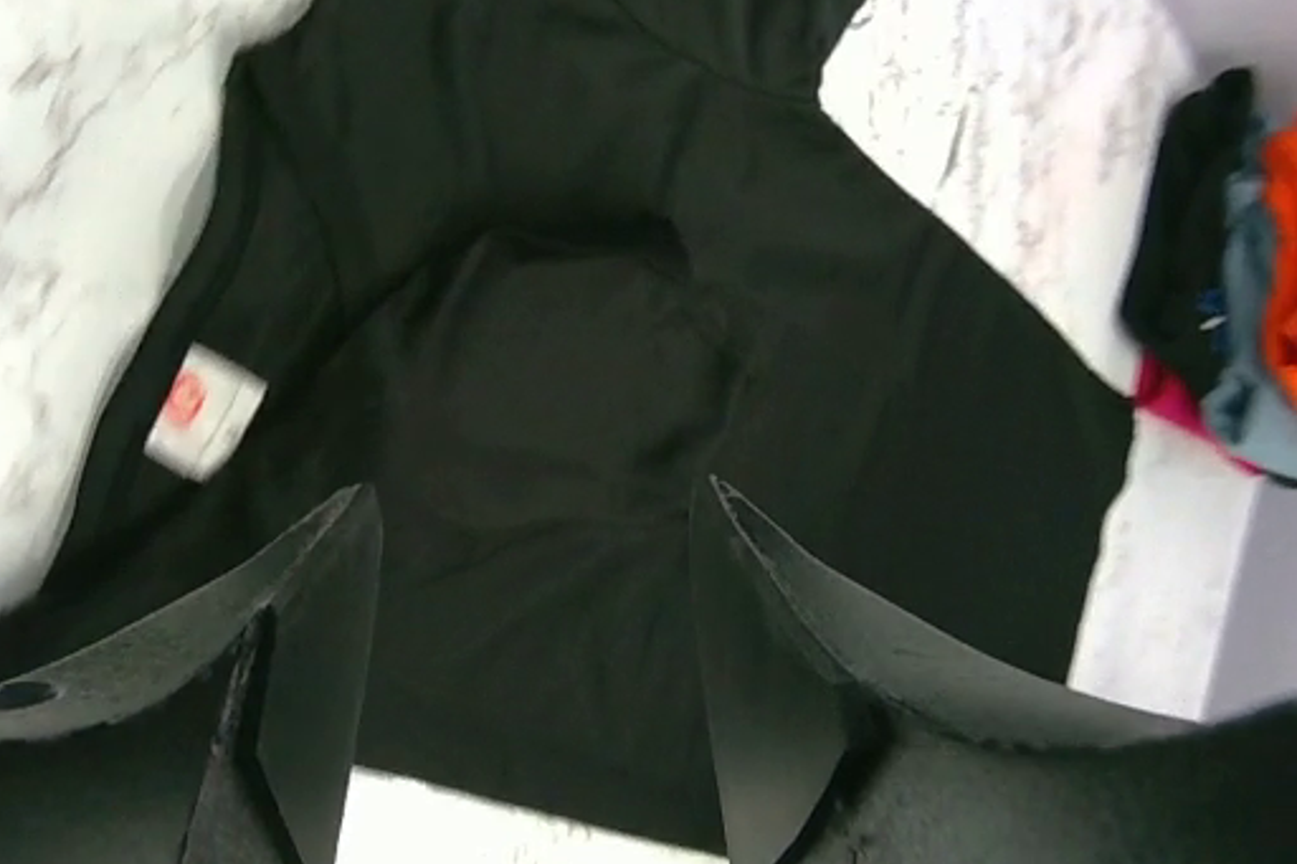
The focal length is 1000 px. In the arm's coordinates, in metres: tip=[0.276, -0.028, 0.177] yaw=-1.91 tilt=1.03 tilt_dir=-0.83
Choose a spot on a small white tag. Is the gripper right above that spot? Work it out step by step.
Small white tag: pixel (214, 399)
Where the gripper would land: (174, 444)
Error right in the picture ≈ 0.011 m
Error up in the picture ≈ 0.013 m
Picture right, in the arm's axes = (cos(yaw), sin(yaw)) = (cos(-1.91), sin(-1.91)) = (-0.333, -0.943)
Picture up, in the arm's axes = (-sin(yaw), cos(yaw)) = (0.943, -0.333)
Move = error right × picture right + error up × picture up = 0.011 × (-0.333, -0.943) + 0.013 × (0.943, -0.333) = (0.009, -0.015) m
New position = tip + move = (0.276, -0.028) + (0.009, -0.015) = (0.285, -0.043) m
Length of the move = √(0.009² + (-0.015)²) = 0.017 m
Lined up (within 0.02 m)? 0.017 < 0.02, so yes
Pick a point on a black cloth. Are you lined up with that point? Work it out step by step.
Black cloth: pixel (553, 254)
Where the gripper would land: (174, 444)
Error right in the picture ≈ 0.128 m
Error up in the picture ≈ 0.060 m
Picture right, in the arm's axes = (cos(yaw), sin(yaw)) = (cos(-1.91), sin(-1.91)) = (-0.333, -0.943)
Picture up, in the arm's axes = (-sin(yaw), cos(yaw)) = (0.943, -0.333)
Move = error right × picture right + error up × picture up = 0.128 × (-0.333, -0.943) + 0.060 × (0.943, -0.333) = (0.014, -0.141) m
New position = tip + move = (0.276, -0.028) + (0.014, -0.141) = (0.290, -0.169) m
Length of the move = √(0.014² + (-0.141)²) = 0.142 m
Lined up (within 0.02 m)? 0.142 ≥ 0.02, so no
